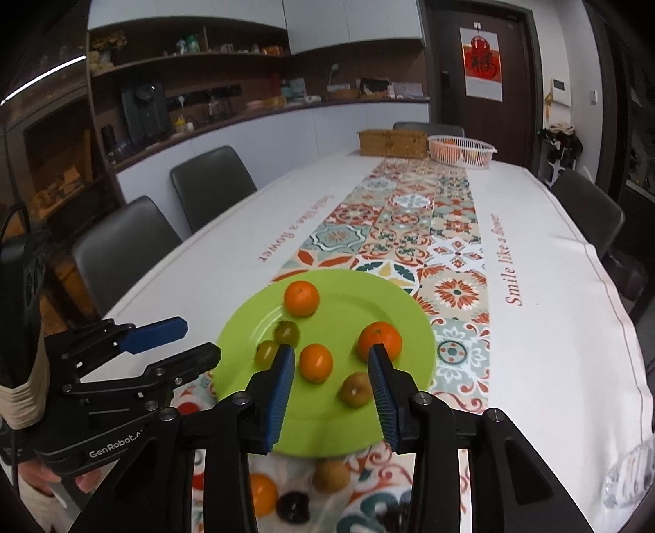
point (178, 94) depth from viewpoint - 99.5 cm.
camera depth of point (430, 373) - 19.2 cm.
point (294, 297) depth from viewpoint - 26.8 cm.
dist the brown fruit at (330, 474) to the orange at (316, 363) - 9.5 cm.
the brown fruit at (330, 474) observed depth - 13.7 cm.
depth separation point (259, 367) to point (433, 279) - 7.8 cm.
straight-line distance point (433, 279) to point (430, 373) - 15.4 cm.
